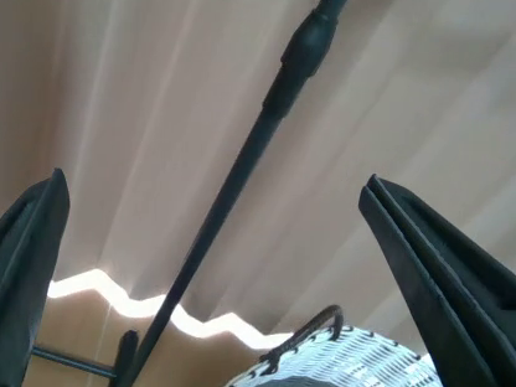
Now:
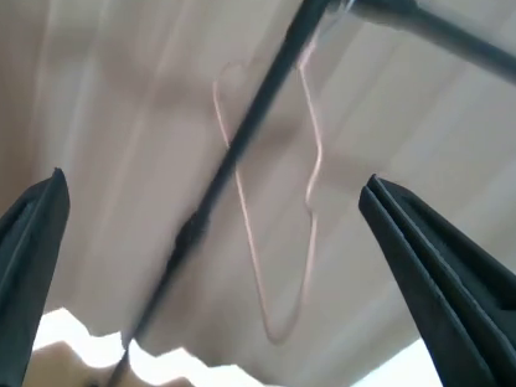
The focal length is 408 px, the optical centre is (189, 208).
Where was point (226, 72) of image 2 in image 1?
out of view
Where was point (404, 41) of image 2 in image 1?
out of view
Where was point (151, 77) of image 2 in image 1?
out of view
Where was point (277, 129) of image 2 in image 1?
out of view
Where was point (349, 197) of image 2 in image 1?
[465, 83]
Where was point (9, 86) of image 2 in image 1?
out of view
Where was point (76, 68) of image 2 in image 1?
out of view
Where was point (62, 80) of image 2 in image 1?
out of view
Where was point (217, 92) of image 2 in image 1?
out of view
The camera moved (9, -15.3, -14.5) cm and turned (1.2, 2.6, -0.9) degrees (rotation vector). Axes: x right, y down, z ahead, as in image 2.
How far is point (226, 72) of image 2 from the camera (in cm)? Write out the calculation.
Same point in image 1: out of view, so can't triangulate
Depth ≈ 61.8 cm
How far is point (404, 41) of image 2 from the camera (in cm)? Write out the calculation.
Same point in image 1: out of view, so can't triangulate
Depth ≈ 59.7 cm
